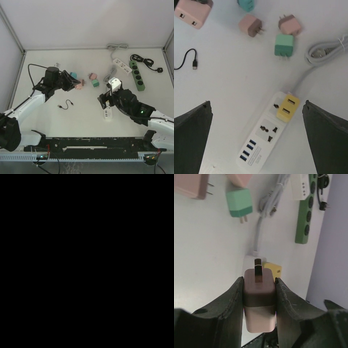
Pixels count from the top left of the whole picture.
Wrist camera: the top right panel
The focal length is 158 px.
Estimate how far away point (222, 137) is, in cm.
32.0
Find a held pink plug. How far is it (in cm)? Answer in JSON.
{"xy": [193, 11], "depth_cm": 22.4}
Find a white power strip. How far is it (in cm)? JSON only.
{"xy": [264, 139], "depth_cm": 28.6}
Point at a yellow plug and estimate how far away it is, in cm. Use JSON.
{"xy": [287, 106], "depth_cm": 25.9}
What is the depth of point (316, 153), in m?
0.115
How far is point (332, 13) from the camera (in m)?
0.411
